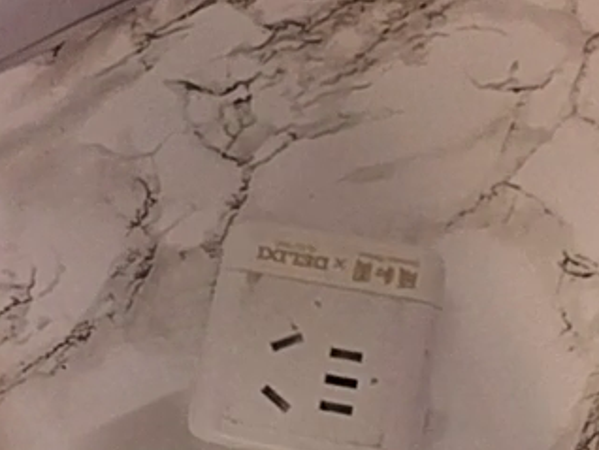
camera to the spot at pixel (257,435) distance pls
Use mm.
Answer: 148 mm
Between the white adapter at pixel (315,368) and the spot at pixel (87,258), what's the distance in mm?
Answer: 111 mm
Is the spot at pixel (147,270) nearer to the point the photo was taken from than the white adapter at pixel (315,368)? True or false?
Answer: false
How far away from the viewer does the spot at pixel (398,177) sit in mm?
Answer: 224 mm
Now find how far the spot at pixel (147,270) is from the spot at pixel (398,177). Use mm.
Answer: 92 mm
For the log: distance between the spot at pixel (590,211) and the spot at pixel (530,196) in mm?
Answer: 23 mm
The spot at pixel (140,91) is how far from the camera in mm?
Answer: 243 mm
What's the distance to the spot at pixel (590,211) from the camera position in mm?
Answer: 214 mm
